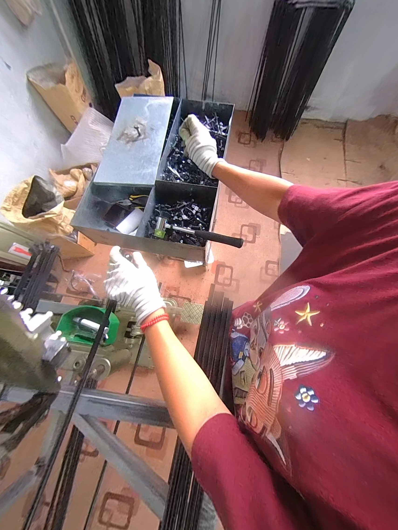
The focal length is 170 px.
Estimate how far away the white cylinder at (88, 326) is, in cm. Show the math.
Edges: (73, 319), (107, 332)
Actual span ≈ 10.1 cm
Apparent span = √((107 − 73)² + (332 − 319)²) = 36 px
Distance = focal length × actual span / apparent span = 170 × 10.1 / 36 = 47.7 cm
